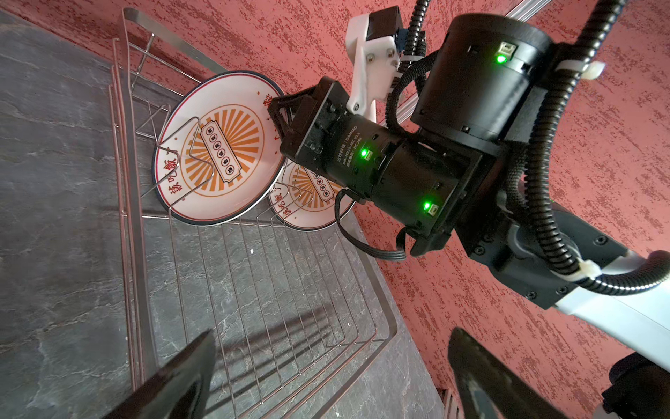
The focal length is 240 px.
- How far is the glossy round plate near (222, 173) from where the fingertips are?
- about 231 mm
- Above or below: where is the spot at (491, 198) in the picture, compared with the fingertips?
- above
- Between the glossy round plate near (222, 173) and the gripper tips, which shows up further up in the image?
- the glossy round plate near (222, 173)
